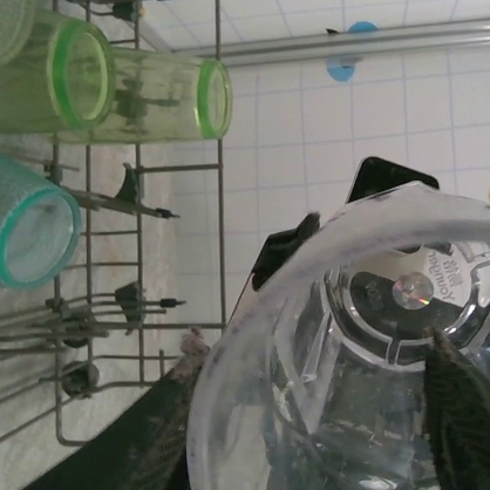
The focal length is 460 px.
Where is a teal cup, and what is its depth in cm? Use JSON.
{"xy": [0, 220], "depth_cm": 20.5}
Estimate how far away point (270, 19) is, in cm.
69.0
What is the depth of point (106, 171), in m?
0.520
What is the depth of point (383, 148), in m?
0.757
